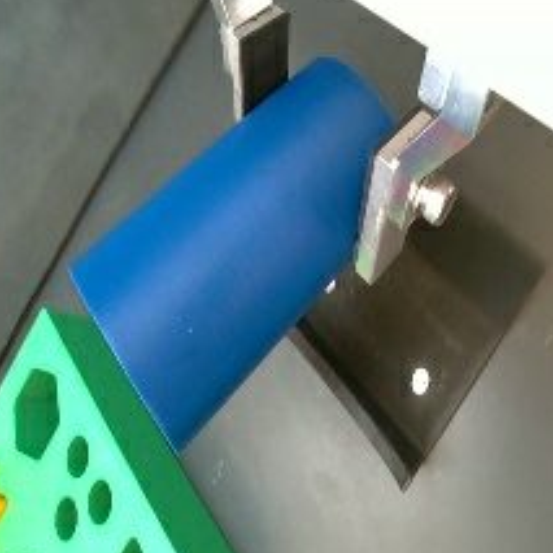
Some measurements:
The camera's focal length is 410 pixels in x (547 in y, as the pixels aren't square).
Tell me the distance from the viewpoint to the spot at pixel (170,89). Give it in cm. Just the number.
37.6

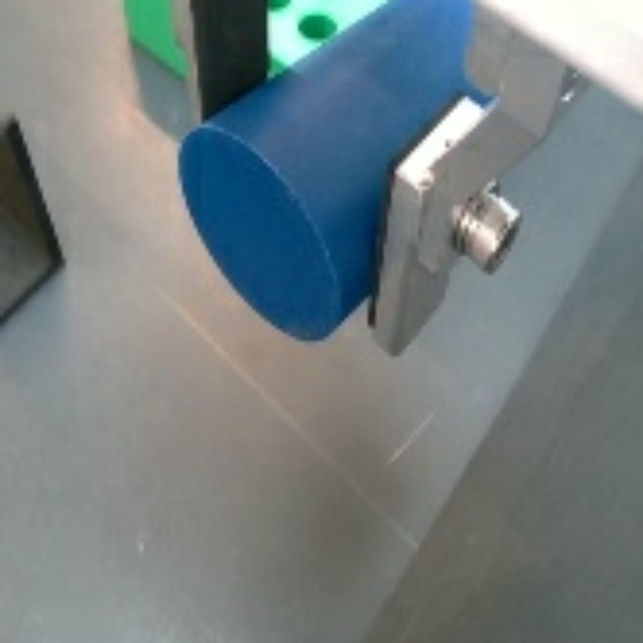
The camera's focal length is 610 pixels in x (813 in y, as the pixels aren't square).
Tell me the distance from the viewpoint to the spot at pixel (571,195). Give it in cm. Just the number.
35.3

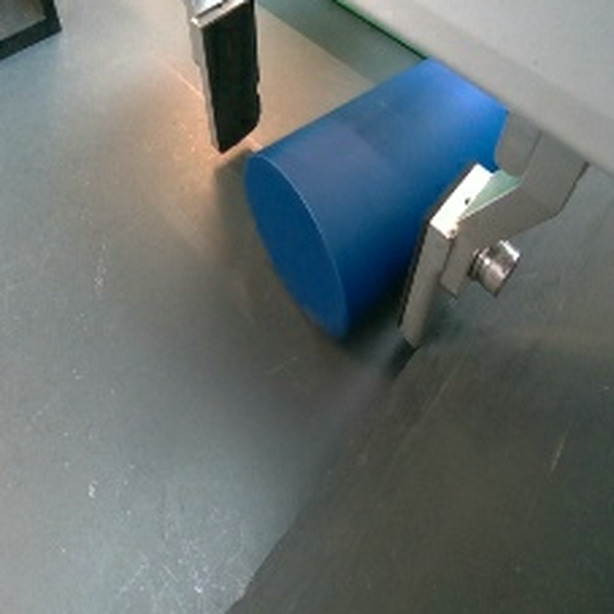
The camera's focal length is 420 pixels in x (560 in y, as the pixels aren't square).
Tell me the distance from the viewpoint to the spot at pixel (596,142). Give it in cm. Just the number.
6.1

